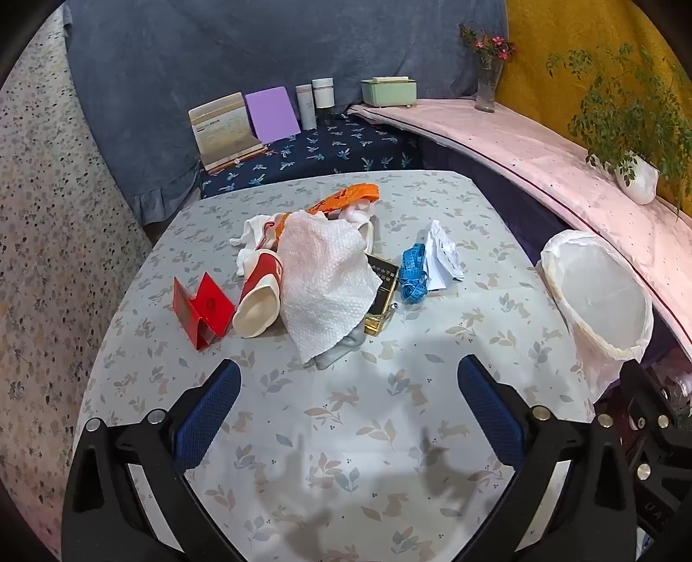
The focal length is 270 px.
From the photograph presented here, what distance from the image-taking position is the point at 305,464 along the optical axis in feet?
0.623

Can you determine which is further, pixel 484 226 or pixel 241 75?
pixel 241 75

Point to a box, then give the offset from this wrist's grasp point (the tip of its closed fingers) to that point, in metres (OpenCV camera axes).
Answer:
(381, 294), offset (0.038, -0.020, 0.161)

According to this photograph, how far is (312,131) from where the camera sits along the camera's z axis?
35.34 inches

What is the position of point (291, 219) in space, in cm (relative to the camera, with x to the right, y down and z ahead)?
(-6.3, -7.0, 29.6)

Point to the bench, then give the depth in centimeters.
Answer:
(433,389), 22.8 centimeters

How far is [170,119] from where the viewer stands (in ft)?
2.096

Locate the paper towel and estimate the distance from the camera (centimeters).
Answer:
(325,277), 24.8 centimeters

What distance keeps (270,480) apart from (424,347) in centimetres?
19.9

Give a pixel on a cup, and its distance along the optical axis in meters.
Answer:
(260, 303), 0.252 meters

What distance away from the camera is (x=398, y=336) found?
10.72 inches

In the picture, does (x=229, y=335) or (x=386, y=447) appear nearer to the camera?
(x=386, y=447)

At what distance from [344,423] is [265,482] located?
0.094 meters

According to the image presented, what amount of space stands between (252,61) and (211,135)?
12.57 inches

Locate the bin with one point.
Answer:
[601,298]

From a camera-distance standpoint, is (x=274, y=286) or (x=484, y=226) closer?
(x=274, y=286)

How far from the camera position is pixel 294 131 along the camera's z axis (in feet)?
2.865

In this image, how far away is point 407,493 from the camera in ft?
0.539

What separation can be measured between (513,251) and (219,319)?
1.355ft

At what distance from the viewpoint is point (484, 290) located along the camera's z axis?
0.971 feet

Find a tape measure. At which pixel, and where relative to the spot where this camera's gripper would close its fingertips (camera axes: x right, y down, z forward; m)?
(413, 273), offset (0.073, -0.043, 0.154)

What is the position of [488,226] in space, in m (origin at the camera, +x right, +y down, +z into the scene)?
(0.229, -0.088, 0.381)

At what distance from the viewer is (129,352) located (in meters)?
0.277
